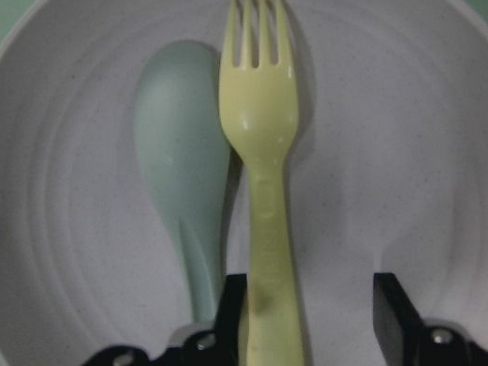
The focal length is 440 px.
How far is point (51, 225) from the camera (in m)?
0.164
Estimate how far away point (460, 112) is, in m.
0.136
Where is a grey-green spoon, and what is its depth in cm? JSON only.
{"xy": [177, 150], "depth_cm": 14.2}
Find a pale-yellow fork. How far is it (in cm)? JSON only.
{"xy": [262, 130], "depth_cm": 14.2}
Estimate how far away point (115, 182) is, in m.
0.164
